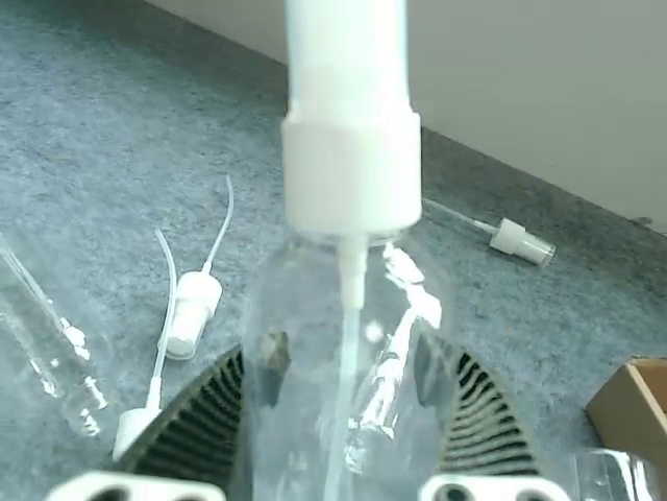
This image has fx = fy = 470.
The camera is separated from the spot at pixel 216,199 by 327 mm.
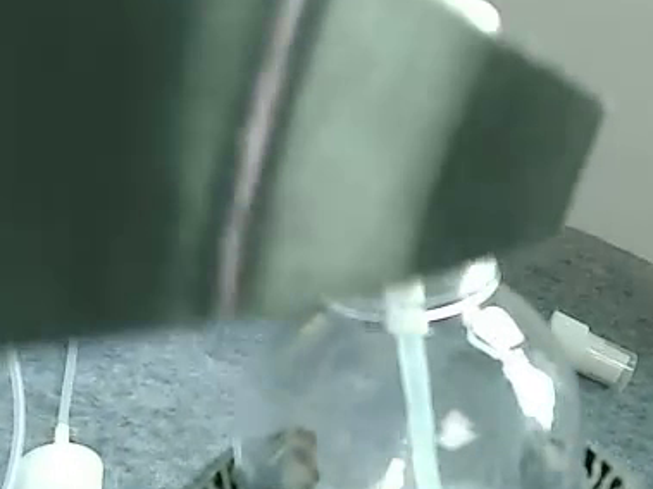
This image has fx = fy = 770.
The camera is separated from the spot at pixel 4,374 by 275 mm.
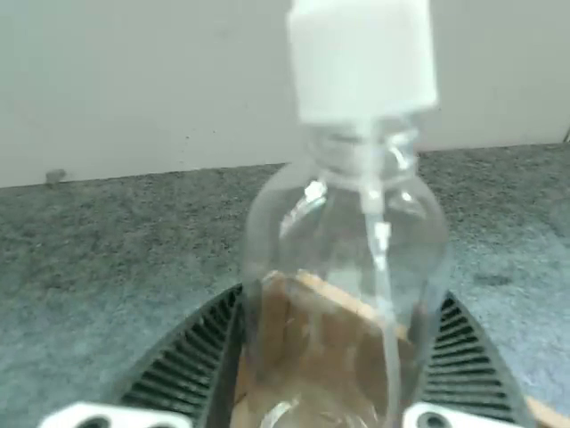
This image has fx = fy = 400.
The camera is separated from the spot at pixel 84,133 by 240 mm.
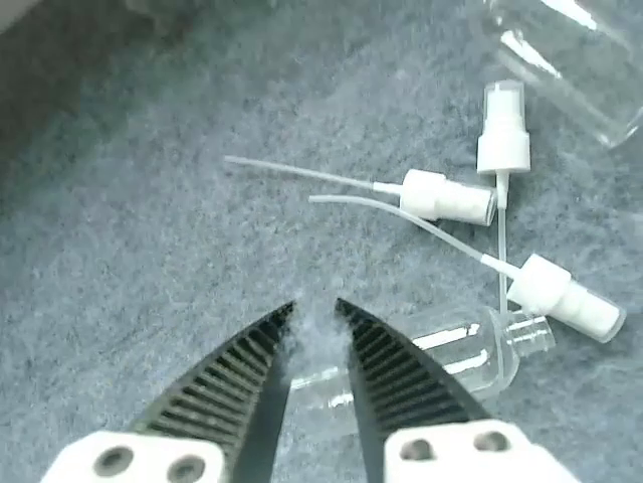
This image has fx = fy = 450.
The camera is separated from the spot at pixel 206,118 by 287 mm.
